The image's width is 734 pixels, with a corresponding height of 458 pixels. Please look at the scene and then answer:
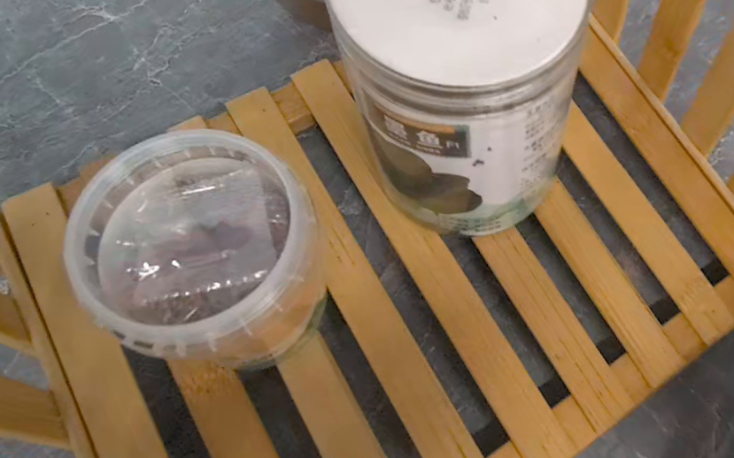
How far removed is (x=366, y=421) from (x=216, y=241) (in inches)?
3.37

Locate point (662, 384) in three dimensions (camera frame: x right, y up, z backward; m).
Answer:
(0.124, -0.062, -0.227)

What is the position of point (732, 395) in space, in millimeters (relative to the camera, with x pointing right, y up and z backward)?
(163, -72, -233)

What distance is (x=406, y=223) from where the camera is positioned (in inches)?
10.80

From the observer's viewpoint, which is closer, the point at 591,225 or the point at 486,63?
the point at 486,63

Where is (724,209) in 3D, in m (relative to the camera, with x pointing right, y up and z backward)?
(0.167, 0.010, -0.248)

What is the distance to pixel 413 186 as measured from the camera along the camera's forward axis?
240 mm

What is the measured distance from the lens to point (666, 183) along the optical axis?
10.23 inches

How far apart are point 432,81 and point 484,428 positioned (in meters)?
0.140

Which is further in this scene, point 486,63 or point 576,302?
point 576,302

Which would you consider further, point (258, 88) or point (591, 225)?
point (258, 88)

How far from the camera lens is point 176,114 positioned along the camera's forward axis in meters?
0.337

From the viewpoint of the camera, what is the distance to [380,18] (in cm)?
19.0

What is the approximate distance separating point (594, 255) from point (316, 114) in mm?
145

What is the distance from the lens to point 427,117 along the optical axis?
0.192 metres

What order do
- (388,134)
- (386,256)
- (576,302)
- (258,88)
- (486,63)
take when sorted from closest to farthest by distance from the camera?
(486,63) < (388,134) < (576,302) < (386,256) < (258,88)

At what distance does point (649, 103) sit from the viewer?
0.912 feet

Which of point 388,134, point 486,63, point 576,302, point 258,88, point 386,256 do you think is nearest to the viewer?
point 486,63

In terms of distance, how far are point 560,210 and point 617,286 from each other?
0.043 m

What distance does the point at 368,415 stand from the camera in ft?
0.835

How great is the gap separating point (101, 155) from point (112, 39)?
0.210 ft

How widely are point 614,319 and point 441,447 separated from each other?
0.288 ft

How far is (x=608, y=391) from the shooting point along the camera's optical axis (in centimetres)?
22.6
